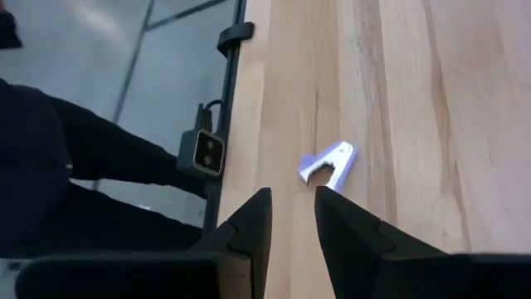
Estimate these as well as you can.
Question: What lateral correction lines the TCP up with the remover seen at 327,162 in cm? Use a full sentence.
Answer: The off-center distance of the remover seen at 327,162 from the gripper centerline is 4.6 centimetres to the right.

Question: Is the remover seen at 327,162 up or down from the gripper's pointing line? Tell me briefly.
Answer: You'd move down.

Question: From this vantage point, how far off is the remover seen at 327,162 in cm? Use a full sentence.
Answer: The estimated depth of the remover seen at 327,162 from the camera is 25.1 centimetres.

